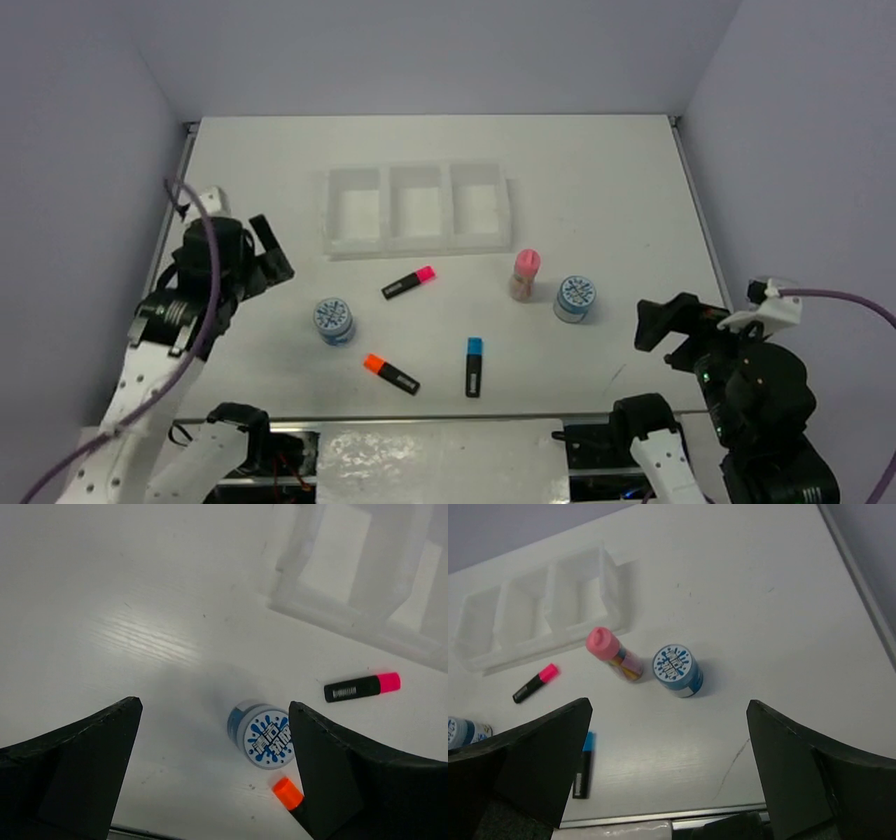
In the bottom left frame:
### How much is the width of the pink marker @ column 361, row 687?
Maybe 2.6 centimetres.

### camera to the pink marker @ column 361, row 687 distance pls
The pink marker @ column 361, row 687 sits about 35.6 centimetres away.

